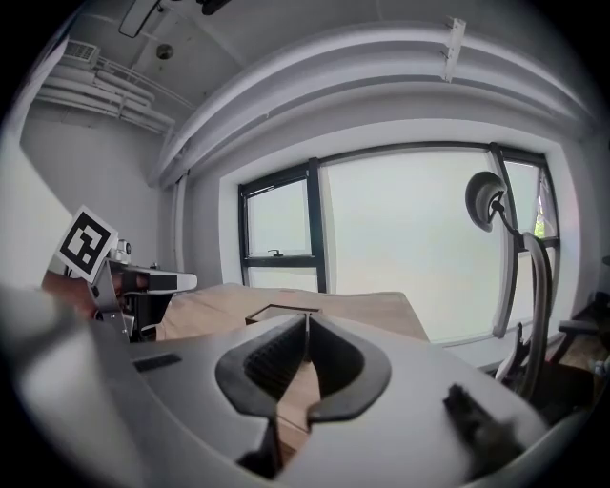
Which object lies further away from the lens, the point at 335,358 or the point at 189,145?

the point at 189,145

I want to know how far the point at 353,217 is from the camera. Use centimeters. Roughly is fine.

approximately 115 cm

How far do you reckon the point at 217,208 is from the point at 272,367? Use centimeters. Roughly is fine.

approximately 161 cm

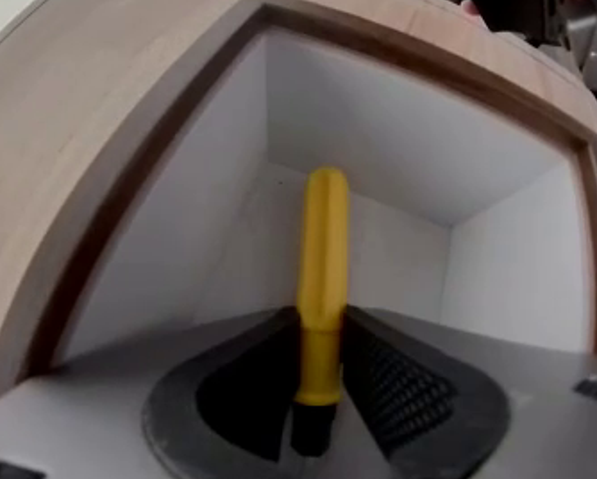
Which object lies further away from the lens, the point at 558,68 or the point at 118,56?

the point at 558,68

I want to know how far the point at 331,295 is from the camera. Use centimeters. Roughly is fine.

approximately 11 cm

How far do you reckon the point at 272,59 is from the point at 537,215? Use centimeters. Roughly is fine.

approximately 11 cm

